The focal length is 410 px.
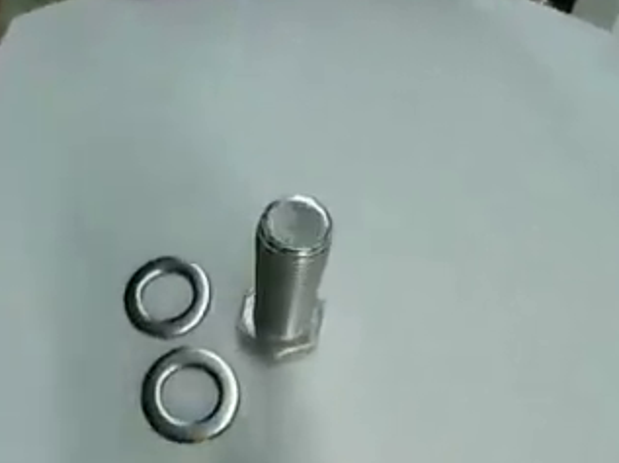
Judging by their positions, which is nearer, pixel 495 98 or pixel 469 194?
pixel 469 194

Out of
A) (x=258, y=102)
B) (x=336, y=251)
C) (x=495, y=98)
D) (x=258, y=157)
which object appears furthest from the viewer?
(x=495, y=98)

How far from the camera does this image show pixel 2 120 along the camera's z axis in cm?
21.9

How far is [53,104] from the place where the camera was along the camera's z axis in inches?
8.95

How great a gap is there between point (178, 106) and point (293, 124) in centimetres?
6.7

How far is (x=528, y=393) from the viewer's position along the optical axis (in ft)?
0.493

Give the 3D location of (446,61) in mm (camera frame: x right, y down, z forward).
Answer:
(113, -141, 303)

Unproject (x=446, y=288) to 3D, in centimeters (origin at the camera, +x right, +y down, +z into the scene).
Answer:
(6.0, 2.2, 17.4)

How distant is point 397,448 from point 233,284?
89mm

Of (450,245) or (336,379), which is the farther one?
(450,245)

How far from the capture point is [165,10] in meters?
0.316

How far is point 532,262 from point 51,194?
246mm

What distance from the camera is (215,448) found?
12.3 centimetres

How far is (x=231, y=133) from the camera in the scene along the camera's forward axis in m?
0.215

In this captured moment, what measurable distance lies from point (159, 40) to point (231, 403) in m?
0.270

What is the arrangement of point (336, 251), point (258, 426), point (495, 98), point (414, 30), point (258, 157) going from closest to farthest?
1. point (258, 426)
2. point (336, 251)
3. point (258, 157)
4. point (495, 98)
5. point (414, 30)

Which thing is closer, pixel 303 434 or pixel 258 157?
pixel 303 434

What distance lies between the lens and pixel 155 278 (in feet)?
0.521

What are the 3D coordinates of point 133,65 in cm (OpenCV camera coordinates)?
(-11.4, -12.2, 25.5)

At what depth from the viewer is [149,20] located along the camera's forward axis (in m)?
0.303

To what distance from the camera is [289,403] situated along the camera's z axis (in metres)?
0.136

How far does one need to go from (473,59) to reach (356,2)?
120 millimetres

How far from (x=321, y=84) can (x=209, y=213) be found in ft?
0.406
